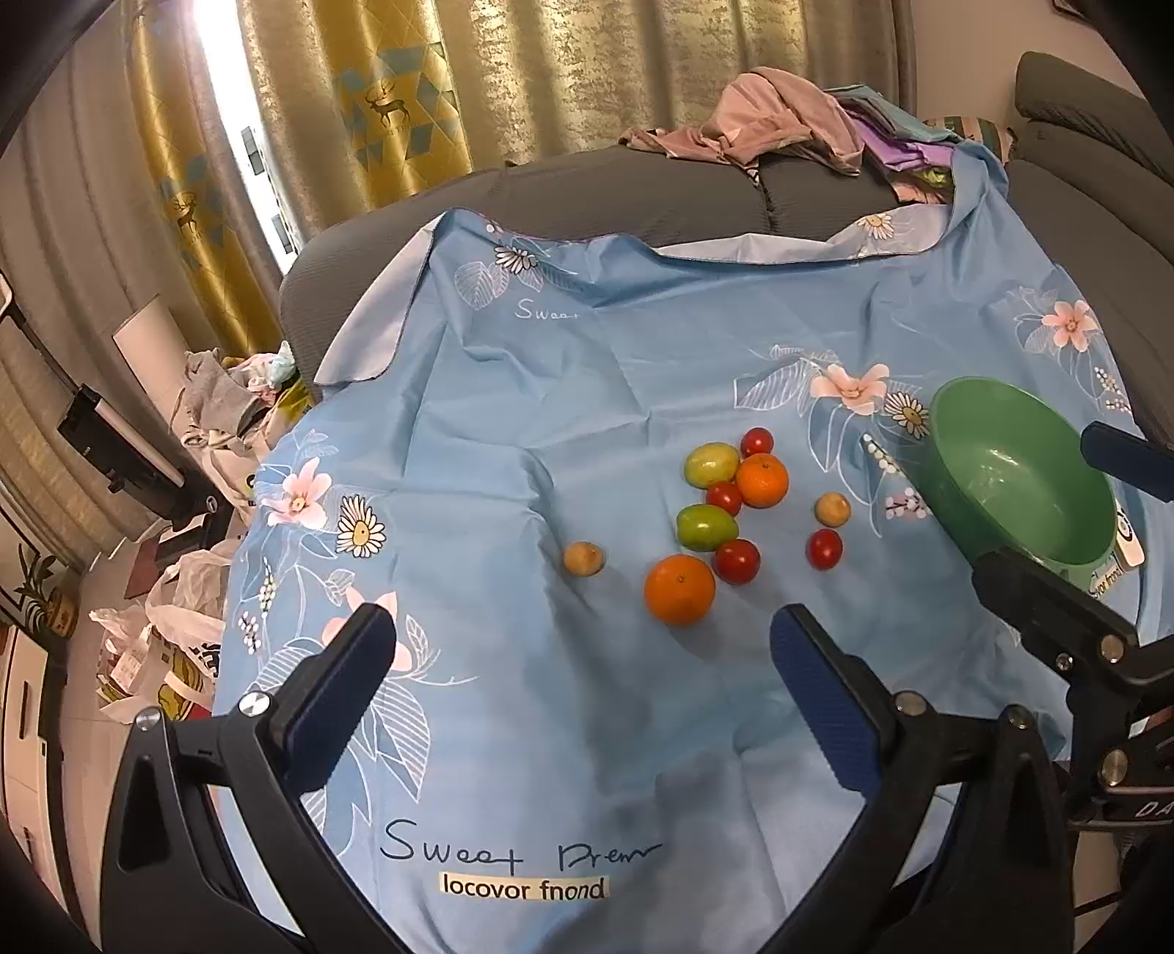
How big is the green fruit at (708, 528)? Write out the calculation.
Real size ≈ 4.4 cm
Edges: (676, 528), (737, 528)
Apparent size = 737 − 676 = 61 px
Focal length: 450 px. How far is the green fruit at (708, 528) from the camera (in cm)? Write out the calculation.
Depth = focal length × real size ÷ apparent size = 450 × 4.4 ÷ 61 = 32.5 cm
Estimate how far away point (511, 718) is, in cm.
25.1
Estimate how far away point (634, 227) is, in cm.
55.2
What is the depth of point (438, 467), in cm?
39.9
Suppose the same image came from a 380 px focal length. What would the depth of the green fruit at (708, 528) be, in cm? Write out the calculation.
Depth = focal length × real size ÷ apparent size = 380 × 4.4 ÷ 61 = 27.4 cm
